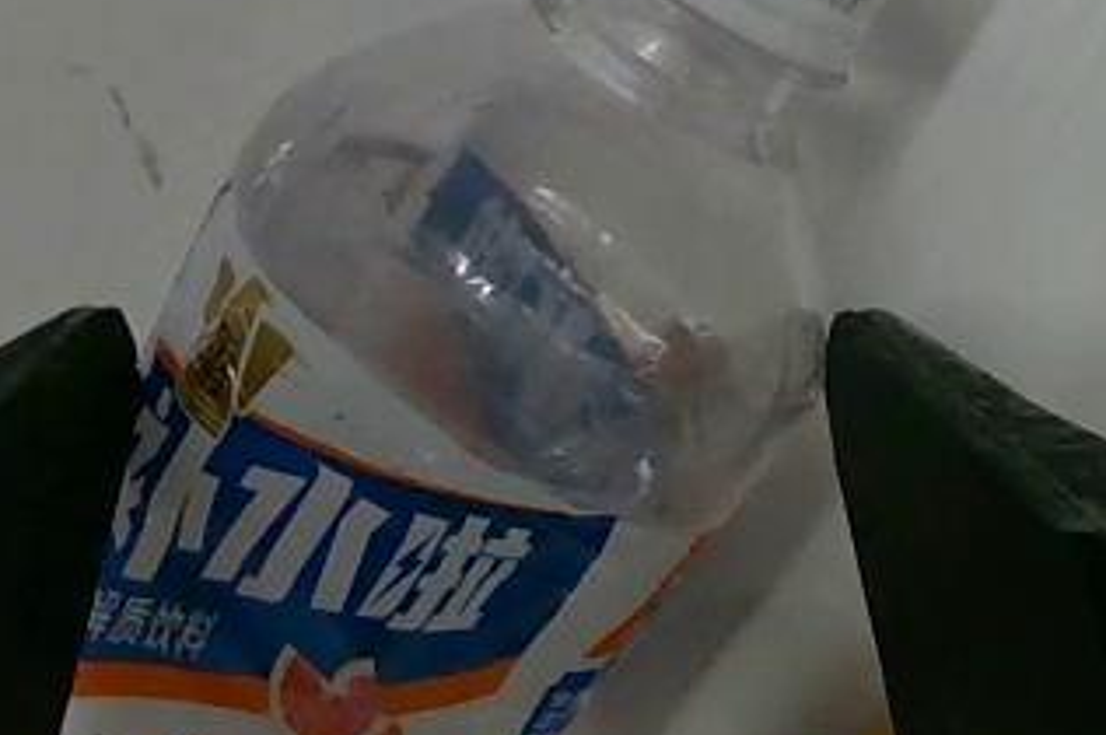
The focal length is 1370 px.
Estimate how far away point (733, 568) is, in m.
0.184
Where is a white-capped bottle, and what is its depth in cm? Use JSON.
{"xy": [488, 344], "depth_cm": 12.5}
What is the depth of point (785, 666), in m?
0.182
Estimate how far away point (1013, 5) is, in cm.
16.0
